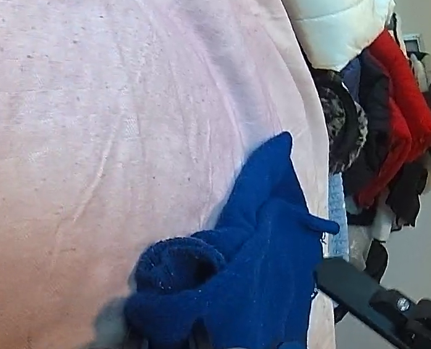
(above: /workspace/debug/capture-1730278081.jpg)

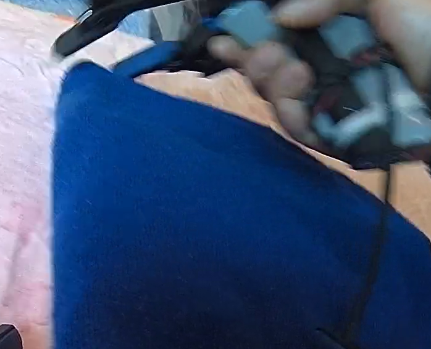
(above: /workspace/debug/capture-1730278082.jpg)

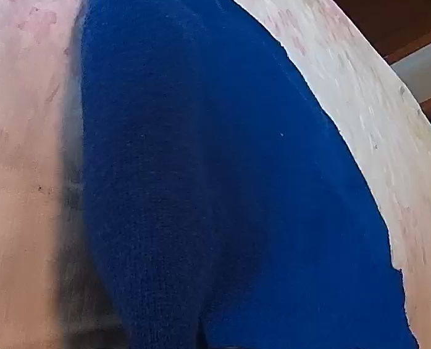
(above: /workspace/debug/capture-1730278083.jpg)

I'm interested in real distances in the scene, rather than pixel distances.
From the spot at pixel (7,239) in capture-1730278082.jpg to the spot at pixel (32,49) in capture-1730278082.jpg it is 24.3 centimeters.
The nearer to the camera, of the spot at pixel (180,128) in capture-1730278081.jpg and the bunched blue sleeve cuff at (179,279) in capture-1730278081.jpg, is the bunched blue sleeve cuff at (179,279) in capture-1730278081.jpg.
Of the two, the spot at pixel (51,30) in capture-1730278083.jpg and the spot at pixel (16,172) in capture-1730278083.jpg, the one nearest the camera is the spot at pixel (16,172) in capture-1730278083.jpg.
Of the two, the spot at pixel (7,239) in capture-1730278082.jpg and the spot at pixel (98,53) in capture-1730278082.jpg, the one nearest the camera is the spot at pixel (7,239) in capture-1730278082.jpg.
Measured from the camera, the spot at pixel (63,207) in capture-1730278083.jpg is 17.2 centimeters away.
